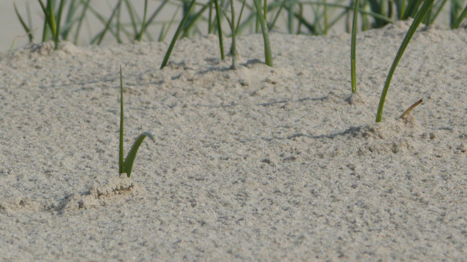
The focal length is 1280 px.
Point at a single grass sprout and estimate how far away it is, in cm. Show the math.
Position in the image: (134, 146)
Opposite edges: (122, 66), (129, 177)
Size in the image = sqrt((129 - 122)^2 + (177 - 66)^2) = 111 px
True size ≈ 8.9 cm
Distance = focal length * true size / size in the image = 1280 * 8.9 / 111 = 102.6 cm
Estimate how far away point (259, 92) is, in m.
1.21
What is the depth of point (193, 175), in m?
1.06
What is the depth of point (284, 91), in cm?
120.9
